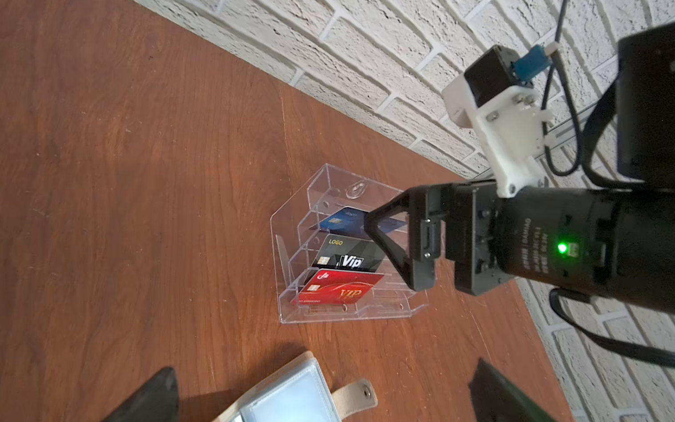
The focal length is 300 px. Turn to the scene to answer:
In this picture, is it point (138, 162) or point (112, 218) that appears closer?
point (112, 218)

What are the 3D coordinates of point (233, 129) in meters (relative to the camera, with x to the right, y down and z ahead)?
(-0.123, -0.089, 0.344)

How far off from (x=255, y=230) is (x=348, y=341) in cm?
14.5

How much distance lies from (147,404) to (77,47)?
34.0 cm

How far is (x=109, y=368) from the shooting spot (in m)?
0.188

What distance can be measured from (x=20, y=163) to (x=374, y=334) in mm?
344

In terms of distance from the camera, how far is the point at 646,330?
0.576 metres

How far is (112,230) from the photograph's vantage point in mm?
225

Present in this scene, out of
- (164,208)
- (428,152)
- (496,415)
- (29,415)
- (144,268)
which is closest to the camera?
(496,415)

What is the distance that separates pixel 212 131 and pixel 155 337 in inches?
7.95

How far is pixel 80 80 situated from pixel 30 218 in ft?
0.441

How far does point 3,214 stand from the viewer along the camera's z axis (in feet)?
0.616

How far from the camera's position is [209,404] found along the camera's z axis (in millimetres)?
211

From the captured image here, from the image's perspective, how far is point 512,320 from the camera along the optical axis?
585mm

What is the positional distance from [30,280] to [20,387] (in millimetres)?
58

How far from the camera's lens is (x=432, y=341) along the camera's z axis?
401mm

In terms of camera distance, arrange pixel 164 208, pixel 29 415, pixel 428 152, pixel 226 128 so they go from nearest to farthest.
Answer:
pixel 29 415 < pixel 164 208 < pixel 226 128 < pixel 428 152

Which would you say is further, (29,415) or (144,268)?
(144,268)

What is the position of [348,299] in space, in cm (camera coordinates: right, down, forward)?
(1.0, 8.8, 32.1)

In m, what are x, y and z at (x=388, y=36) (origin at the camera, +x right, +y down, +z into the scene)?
(0.075, -0.246, 0.449)

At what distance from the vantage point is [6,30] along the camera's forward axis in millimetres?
239

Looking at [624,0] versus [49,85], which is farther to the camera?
[624,0]

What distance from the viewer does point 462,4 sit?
0.428 metres
